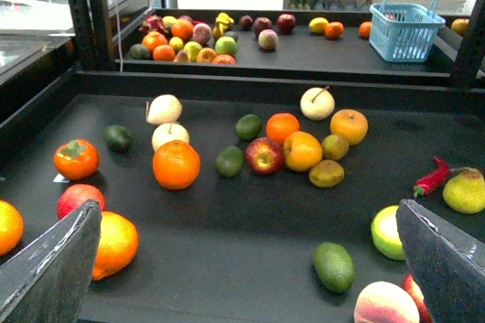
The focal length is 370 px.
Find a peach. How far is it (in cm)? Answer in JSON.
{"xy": [385, 310], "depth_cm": 43.7}
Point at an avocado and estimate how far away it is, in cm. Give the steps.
Location: (333, 265)
Endpoints: (334, 242), (334, 293)
Size in pixels = 293 - 242 = 51 px
True size ≈ 7.1 cm
Distance = focal length · true size / size in pixels = 370 · 7.1 / 51 = 51.5 cm
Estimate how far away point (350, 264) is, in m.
0.523
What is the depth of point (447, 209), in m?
0.673
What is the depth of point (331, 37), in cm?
166.9
